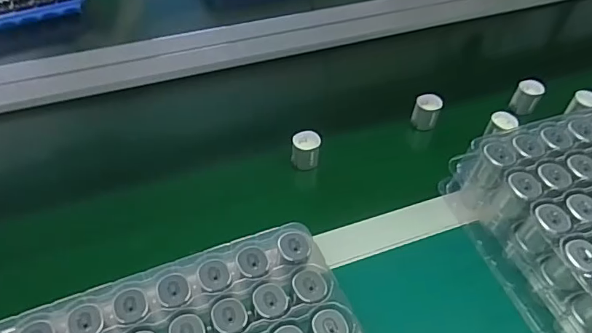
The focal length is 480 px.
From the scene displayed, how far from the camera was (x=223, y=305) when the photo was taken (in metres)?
0.390

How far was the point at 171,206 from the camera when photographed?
1.860 feet

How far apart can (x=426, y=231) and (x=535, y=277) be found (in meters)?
0.110

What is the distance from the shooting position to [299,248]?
1.387 feet

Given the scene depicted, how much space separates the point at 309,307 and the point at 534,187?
0.240 meters

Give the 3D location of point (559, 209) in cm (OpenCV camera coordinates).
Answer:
(23.6, 3.9, 42.6)

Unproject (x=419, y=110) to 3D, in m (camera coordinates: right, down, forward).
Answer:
(0.154, -0.069, 0.602)

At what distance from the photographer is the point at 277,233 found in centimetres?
43.5

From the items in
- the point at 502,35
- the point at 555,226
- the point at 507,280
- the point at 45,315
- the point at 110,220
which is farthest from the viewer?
the point at 502,35

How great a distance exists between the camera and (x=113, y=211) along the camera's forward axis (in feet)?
1.741

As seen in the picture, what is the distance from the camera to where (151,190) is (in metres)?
0.562

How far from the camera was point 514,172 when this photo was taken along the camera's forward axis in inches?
17.76

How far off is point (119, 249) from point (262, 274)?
0.672 feet

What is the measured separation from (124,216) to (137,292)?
164 millimetres

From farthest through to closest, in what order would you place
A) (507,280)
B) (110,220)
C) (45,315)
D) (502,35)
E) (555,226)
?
(502,35), (110,220), (507,280), (555,226), (45,315)

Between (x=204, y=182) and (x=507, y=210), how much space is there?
1.131ft

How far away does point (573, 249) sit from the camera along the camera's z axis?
1.307 ft

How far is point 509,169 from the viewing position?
0.452 m

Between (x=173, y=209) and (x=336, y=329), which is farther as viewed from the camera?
(x=173, y=209)

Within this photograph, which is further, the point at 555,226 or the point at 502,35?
the point at 502,35

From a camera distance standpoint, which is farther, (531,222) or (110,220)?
(110,220)

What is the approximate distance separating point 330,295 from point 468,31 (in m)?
1.435

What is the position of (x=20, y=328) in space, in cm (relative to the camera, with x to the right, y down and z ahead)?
(-21.5, 12.7, 36.8)
